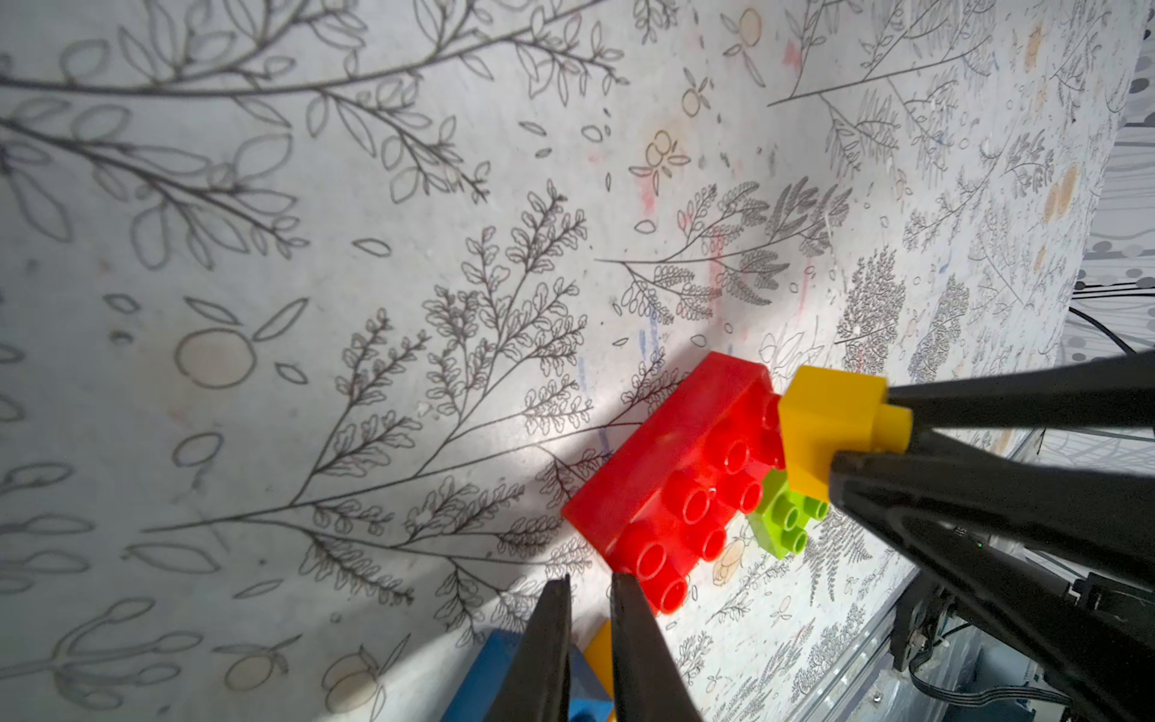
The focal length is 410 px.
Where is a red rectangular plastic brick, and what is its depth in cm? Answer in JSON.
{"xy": [656, 505], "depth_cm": 9.7}
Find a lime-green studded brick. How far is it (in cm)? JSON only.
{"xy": [779, 520], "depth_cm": 14.6}
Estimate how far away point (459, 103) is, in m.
0.072
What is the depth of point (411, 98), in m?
0.068
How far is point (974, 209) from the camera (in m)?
0.219
